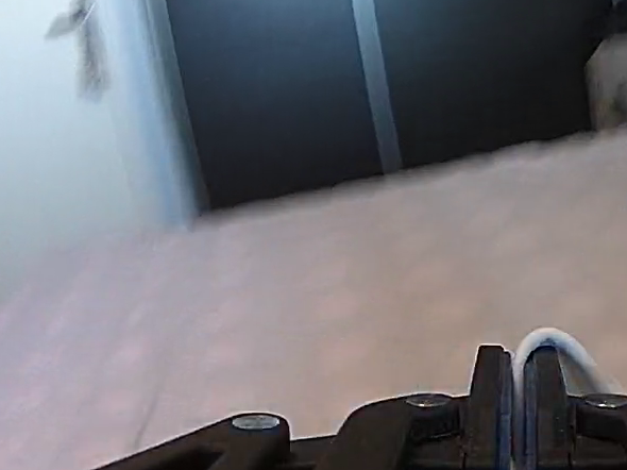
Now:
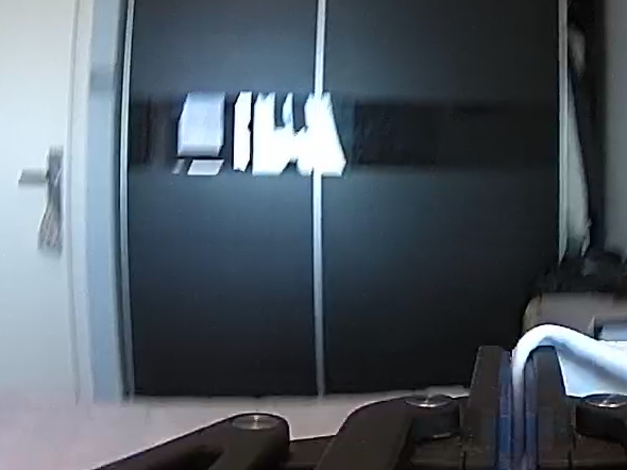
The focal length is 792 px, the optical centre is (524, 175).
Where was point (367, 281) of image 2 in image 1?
[422, 53]
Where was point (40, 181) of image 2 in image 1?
[69, 26]
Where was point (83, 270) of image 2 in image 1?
[133, 98]
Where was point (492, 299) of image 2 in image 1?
[554, 50]
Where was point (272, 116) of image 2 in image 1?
out of view
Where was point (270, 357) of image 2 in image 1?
[335, 148]
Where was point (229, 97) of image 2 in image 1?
out of view
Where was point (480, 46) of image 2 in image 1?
out of view
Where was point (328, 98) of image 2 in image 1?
out of view
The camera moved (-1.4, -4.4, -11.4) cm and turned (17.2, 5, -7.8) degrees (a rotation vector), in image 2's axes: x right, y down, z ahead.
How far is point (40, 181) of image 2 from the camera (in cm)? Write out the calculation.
Same point in image 1: (69, 26)
Lens distortion: too large to triangulate
Depth ≈ 231.4 cm
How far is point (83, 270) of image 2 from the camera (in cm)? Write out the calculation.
Same point in image 1: (133, 98)
Lens distortion: too large to triangulate
Depth ≈ 236.2 cm
